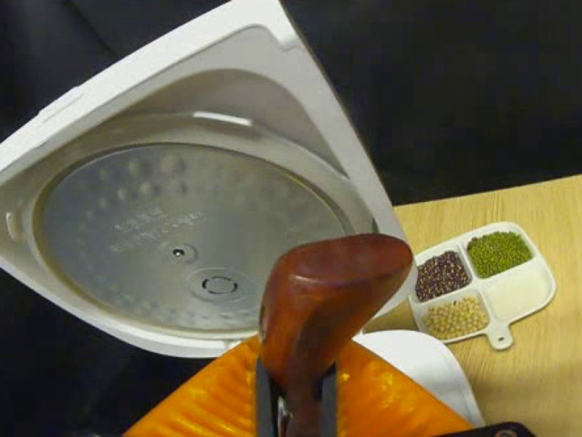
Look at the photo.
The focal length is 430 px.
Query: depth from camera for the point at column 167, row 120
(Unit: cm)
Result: around 14.9 centimeters
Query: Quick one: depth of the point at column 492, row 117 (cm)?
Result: around 50.2 centimeters
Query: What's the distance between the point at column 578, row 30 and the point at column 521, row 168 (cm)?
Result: around 24.5 centimeters
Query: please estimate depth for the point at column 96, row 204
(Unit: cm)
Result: around 18.3 centimeters
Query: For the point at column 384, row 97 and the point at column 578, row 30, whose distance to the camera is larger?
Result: the point at column 384, row 97
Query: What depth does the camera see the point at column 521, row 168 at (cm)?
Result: around 54.9 centimeters
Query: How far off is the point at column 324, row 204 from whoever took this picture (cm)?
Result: around 18.7 centimeters
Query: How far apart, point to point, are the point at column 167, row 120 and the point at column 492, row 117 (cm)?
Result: around 48.7 centimeters
